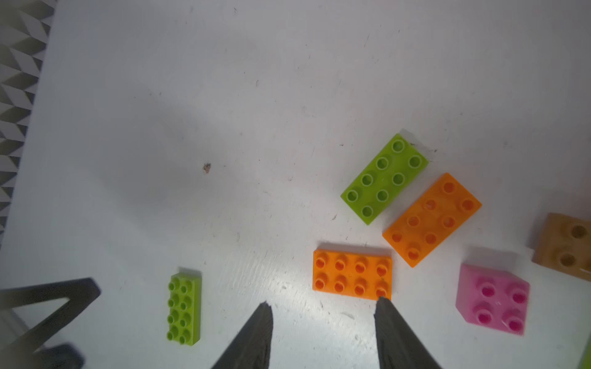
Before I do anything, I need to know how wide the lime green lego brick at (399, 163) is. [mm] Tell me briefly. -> It measures about 30 millimeters.
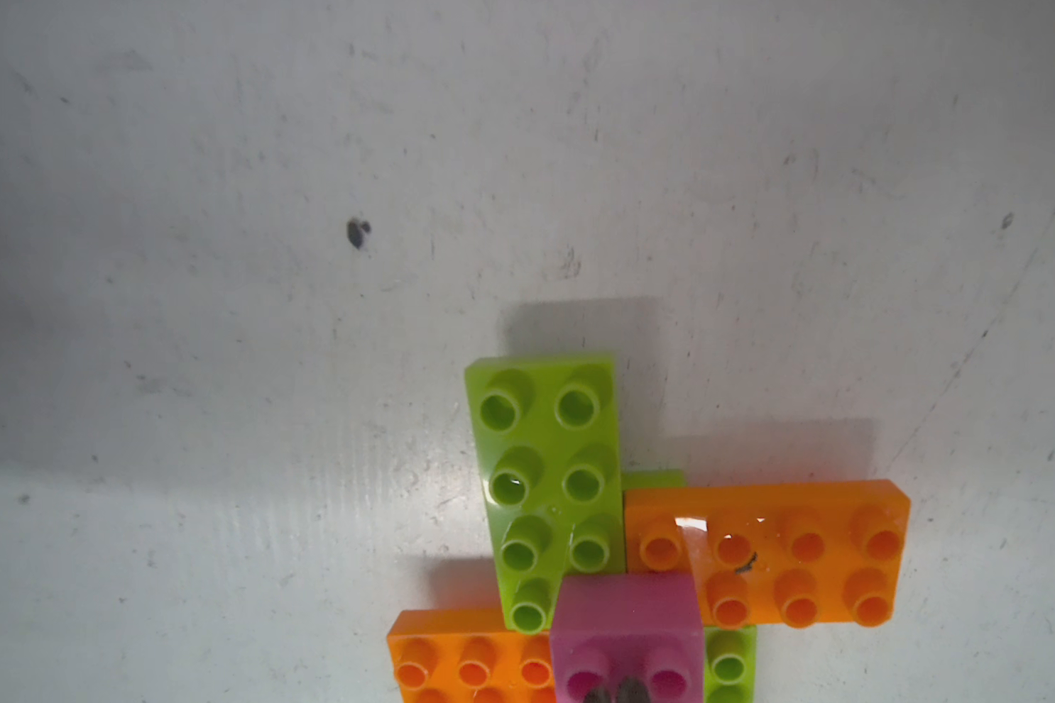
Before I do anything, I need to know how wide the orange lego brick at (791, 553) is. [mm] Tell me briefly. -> It measures about 31 millimeters.
